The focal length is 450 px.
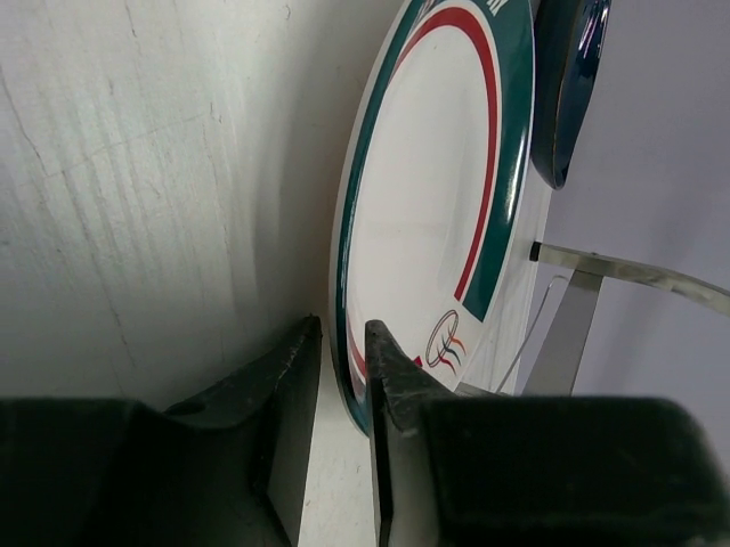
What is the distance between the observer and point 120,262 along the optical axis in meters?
0.089

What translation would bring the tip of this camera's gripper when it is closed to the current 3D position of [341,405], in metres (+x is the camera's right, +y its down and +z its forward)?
(-0.001, 0.037, 0.041)

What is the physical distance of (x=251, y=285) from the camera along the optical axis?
0.124m

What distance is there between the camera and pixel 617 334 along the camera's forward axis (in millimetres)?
603

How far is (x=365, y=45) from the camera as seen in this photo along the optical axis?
0.142m

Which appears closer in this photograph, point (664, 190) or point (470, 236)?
point (470, 236)

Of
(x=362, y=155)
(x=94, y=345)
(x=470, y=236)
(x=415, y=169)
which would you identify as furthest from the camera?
(x=470, y=236)

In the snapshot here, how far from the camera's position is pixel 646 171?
49.9cm

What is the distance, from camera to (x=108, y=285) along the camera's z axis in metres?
0.088

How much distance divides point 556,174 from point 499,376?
0.257m

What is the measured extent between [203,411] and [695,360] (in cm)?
67.5

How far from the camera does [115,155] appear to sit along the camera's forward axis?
83 mm

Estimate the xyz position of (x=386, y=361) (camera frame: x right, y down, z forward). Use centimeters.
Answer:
(0.7, 2.1, 11.1)

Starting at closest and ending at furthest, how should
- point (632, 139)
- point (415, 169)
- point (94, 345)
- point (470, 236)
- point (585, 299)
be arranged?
point (94, 345) < point (415, 169) < point (470, 236) < point (585, 299) < point (632, 139)

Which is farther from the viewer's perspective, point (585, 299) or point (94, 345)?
point (585, 299)

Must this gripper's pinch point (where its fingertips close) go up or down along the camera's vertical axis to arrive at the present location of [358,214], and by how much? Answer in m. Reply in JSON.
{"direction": "up", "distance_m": 0.039}

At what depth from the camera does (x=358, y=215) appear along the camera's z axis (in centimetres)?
15.6

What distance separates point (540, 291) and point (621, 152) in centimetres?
19.1

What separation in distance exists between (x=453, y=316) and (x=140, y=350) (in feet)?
0.642

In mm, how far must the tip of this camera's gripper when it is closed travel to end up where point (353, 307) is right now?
18

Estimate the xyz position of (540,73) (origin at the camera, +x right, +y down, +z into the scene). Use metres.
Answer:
(0.117, -0.130, 0.283)

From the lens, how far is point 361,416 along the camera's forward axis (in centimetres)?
14.9

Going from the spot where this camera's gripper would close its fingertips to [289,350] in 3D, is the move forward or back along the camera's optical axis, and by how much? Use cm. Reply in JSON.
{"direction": "back", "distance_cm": 2.5}

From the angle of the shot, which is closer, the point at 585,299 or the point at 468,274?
the point at 468,274

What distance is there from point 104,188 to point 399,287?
0.136 m

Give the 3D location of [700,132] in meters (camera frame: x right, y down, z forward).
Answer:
(0.354, -0.149, 0.455)

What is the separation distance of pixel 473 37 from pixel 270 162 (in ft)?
0.404
